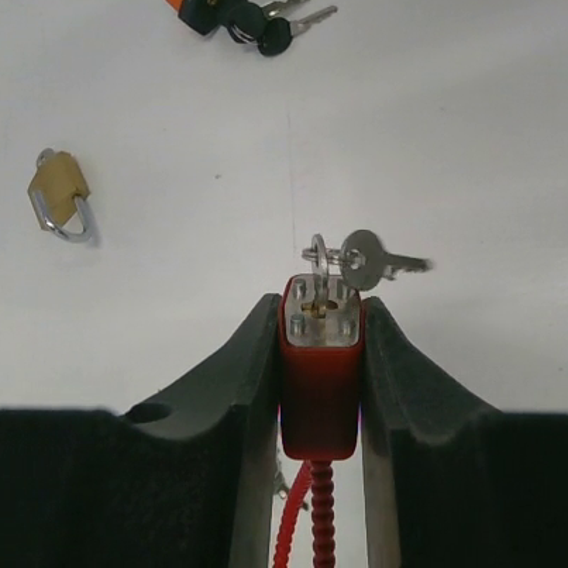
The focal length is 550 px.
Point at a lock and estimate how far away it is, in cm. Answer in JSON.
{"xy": [57, 190], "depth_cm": 40.0}
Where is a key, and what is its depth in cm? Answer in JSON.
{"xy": [279, 33], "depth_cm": 32.5}
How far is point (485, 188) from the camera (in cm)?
26.0
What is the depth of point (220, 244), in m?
0.337
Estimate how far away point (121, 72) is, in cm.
40.5
